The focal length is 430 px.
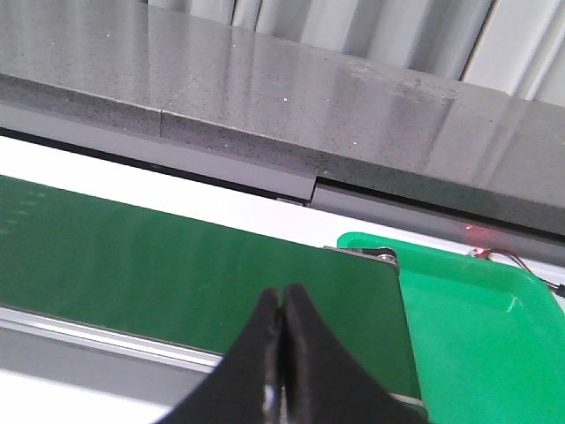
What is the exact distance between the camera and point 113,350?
0.31 metres

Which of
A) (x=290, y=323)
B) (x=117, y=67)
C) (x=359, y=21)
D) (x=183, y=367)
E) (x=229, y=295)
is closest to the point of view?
(x=290, y=323)

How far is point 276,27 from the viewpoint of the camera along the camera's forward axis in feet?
3.56

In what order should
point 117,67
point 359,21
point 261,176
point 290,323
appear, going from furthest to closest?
point 359,21 → point 117,67 → point 261,176 → point 290,323

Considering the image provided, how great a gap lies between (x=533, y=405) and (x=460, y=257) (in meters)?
0.18

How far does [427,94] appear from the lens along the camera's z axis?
36.61 inches

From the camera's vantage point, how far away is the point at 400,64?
1091 millimetres

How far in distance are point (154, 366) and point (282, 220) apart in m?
0.30

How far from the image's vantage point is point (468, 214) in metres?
0.61

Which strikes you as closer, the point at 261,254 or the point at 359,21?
the point at 261,254

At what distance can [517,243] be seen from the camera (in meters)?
0.62

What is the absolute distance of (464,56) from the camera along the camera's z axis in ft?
3.56

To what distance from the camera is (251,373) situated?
0.07 m

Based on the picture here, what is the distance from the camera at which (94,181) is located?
569mm

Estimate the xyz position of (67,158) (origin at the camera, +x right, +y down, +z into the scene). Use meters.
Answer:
(-0.290, -0.059, 0.599)

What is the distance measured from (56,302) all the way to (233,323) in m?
0.13

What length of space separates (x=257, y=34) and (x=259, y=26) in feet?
0.07

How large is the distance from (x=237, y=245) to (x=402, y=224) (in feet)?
1.01

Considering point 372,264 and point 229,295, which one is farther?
point 372,264

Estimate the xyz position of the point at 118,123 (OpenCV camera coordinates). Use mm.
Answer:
(-216, -105, 586)

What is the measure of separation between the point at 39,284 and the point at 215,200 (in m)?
0.29

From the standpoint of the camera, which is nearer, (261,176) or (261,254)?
(261,254)

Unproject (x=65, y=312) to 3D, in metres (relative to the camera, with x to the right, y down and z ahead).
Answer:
(-0.152, 0.078, 0.311)
